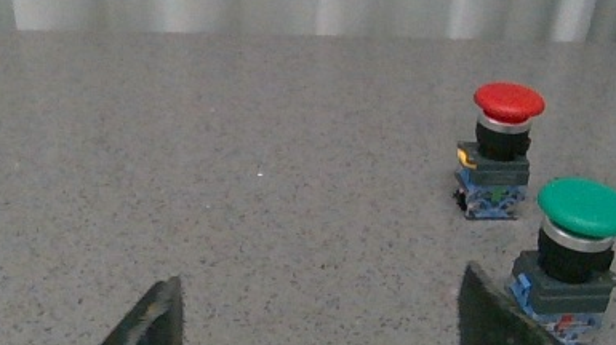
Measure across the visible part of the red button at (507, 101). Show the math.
True span ≈ 3.7 cm
Endpoints: (474, 95), (543, 109)
Span in the image = √((543 − 474)² + (109 − 95)²) = 70 px
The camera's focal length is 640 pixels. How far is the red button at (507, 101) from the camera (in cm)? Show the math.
Depth = focal length × true span / span in the image = 640 × 3.7 / 70 = 33.8 cm
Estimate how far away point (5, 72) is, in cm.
59.0
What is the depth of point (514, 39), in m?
0.695
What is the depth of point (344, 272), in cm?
34.3
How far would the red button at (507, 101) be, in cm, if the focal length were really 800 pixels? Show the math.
Depth = focal length × true span / span in the image = 800 × 3.7 / 70 = 42.3 cm
